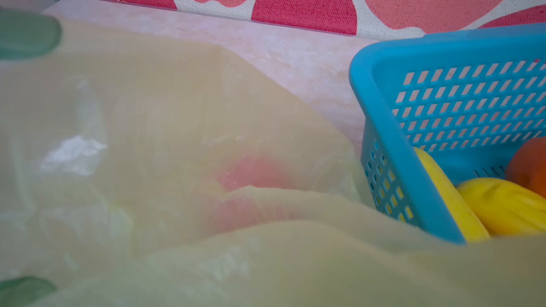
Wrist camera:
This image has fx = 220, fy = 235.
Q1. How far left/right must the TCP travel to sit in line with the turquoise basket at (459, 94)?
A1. right by 0.162 m

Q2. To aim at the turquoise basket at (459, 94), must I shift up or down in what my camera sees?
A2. up

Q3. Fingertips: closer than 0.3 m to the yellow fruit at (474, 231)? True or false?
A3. true

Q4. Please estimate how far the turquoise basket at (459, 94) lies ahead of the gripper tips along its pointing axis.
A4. roughly 0.120 m

